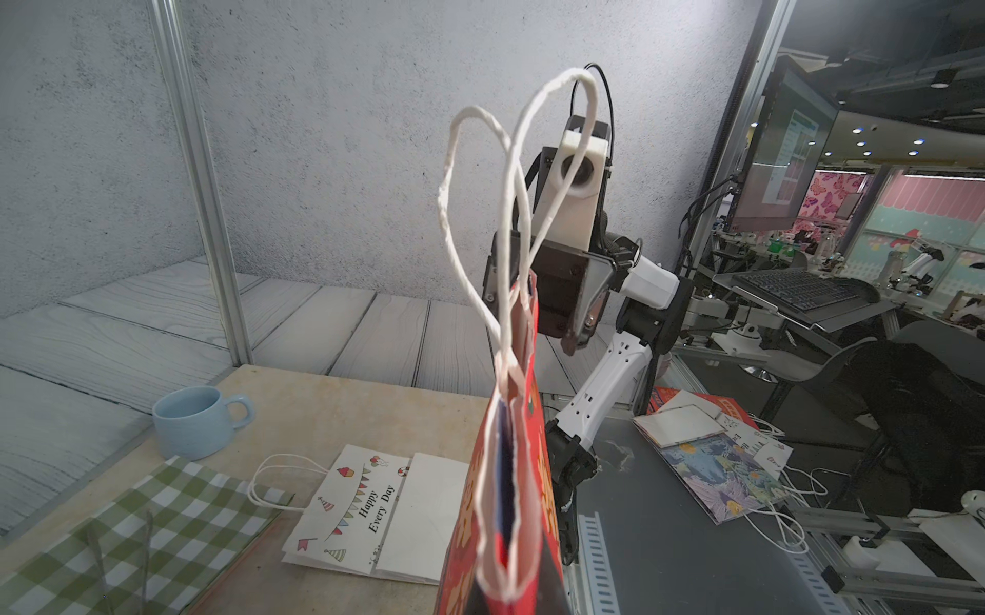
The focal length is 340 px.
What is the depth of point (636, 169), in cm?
67.1
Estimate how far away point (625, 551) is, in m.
0.560
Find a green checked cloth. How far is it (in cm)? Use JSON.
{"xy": [207, 519], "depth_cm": 49.4}
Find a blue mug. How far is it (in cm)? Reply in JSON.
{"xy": [193, 421], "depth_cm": 55.2}
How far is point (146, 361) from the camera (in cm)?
62.5
